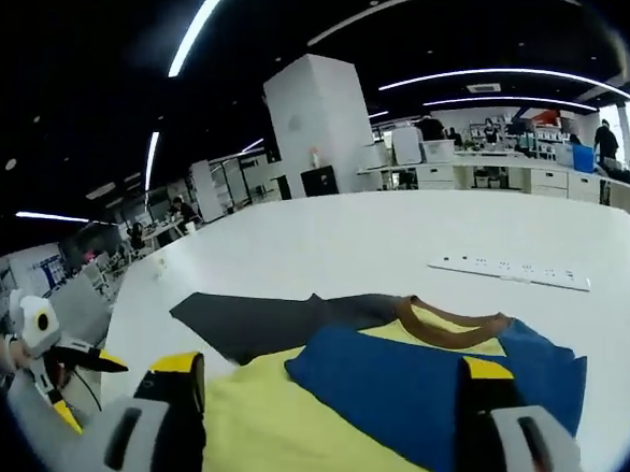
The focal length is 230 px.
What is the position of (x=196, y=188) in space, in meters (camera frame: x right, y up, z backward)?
(-3.267, 1.346, -5.545)

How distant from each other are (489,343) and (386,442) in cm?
13.3

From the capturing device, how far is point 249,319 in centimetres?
31.5

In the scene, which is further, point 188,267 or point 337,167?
point 337,167

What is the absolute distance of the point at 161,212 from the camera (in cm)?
533.0

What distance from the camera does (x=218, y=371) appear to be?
8.78 inches

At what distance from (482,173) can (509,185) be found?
0.60 metres

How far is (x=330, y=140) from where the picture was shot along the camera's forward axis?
2472mm

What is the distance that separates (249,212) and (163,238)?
425.9cm

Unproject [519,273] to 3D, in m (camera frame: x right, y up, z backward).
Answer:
(0.299, -0.048, -0.228)

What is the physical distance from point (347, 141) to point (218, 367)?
2825 mm

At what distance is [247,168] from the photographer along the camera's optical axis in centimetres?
606.4

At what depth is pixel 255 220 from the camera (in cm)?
110.3

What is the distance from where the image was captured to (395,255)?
1.311 feet

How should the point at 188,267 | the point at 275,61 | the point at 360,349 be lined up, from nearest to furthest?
the point at 360,349 → the point at 188,267 → the point at 275,61

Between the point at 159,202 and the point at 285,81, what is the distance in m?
5.03

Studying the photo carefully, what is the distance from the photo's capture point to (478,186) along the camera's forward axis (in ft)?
11.45

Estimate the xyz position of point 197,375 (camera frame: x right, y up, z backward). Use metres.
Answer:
(-0.054, -0.061, -0.077)

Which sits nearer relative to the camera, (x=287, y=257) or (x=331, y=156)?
(x=287, y=257)

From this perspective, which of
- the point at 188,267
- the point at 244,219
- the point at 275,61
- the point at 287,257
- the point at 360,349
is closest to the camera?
the point at 360,349

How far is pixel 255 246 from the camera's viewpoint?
26.57 inches

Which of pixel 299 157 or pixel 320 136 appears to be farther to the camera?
pixel 299 157

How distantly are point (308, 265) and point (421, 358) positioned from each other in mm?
312
